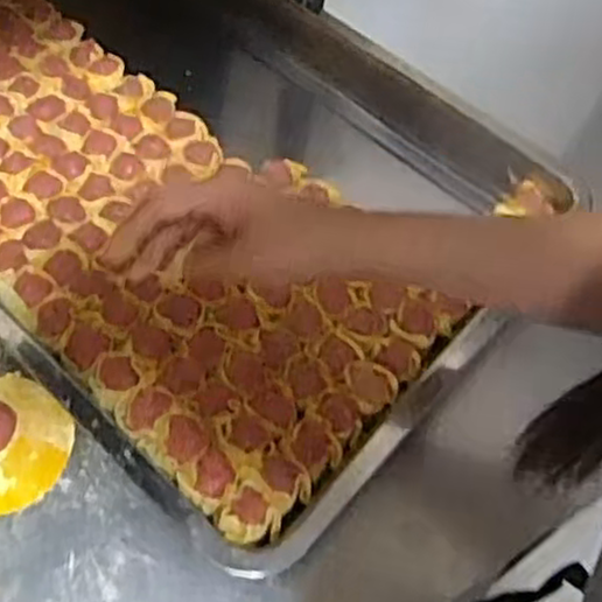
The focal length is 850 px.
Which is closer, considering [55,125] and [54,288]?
[54,288]

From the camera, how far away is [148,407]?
529mm

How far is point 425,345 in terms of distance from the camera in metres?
0.587

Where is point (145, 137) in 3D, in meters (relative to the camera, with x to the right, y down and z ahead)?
(-0.121, -0.127, 0.637)

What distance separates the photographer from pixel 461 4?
3.955ft

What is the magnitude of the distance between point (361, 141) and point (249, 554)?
1.173 feet

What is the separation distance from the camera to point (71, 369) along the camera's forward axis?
53.7cm

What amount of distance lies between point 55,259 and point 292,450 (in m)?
0.200

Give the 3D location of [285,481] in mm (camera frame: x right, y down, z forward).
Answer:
(-11, 101, 521)

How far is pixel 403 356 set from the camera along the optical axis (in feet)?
1.900

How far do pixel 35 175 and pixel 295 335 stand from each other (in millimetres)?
222

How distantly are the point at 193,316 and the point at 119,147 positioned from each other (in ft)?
0.514

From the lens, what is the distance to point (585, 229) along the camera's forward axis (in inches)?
17.90

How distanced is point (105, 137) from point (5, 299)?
0.153 m

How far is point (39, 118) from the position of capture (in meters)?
0.630

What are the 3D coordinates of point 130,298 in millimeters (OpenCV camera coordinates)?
(-115, -4, 564)

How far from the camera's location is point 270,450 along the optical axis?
0.528 meters

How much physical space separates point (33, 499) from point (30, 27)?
38.6 centimetres

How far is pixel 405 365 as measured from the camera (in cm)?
57.7
